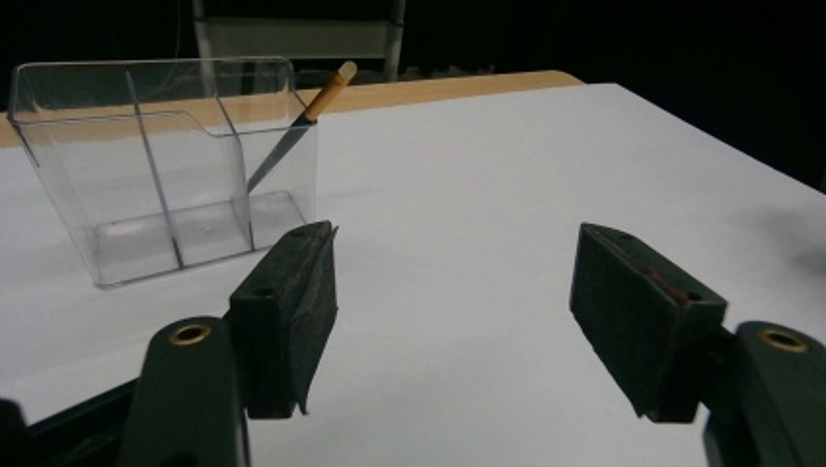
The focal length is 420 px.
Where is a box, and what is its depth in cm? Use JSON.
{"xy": [150, 135], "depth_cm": 19.2}
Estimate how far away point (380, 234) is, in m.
0.306
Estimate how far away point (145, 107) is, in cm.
23.4
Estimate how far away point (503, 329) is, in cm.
25.9
